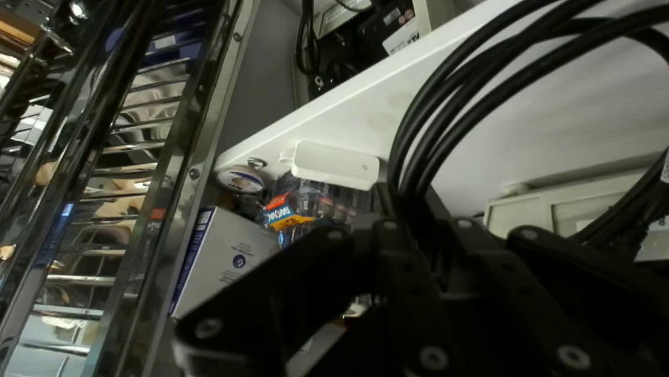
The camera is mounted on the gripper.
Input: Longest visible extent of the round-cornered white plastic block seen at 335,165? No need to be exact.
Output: It measures roughly 3 in.
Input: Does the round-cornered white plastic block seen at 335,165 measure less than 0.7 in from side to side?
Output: Nope
